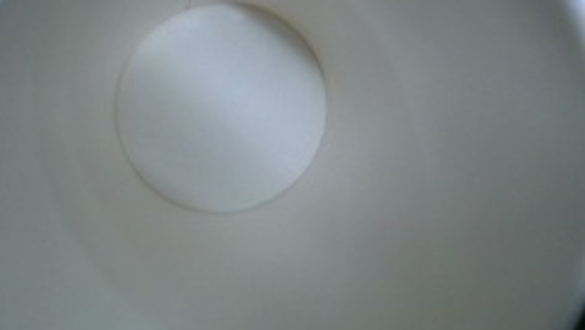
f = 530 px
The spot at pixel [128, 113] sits 136 mm from the camera.
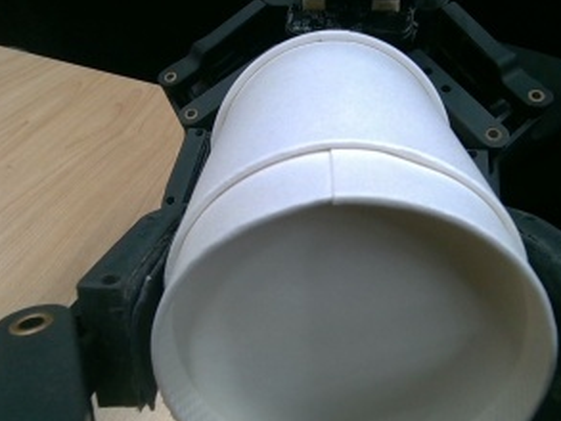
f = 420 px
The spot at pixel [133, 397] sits 73 mm from the camera.
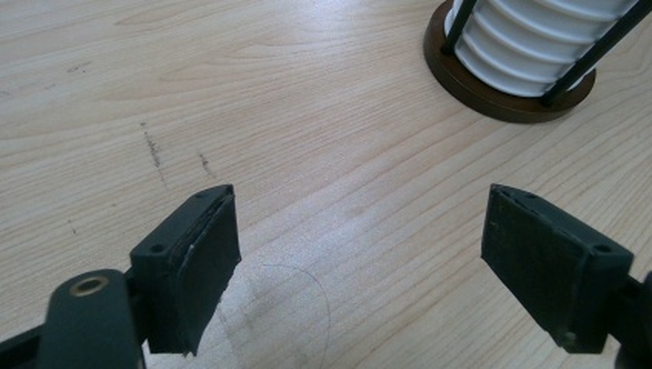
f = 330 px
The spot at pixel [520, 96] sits 188 mm from the camera.
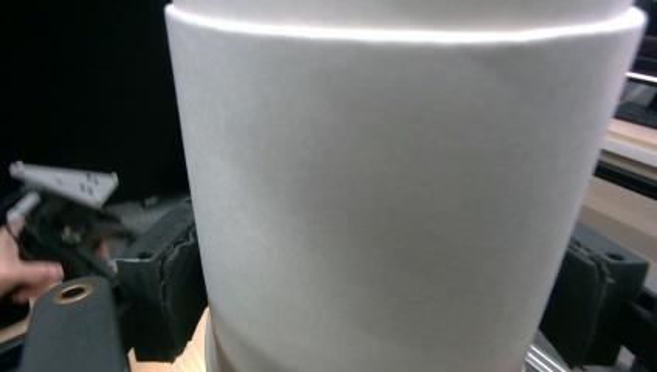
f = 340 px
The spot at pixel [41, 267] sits 320 mm from the camera.
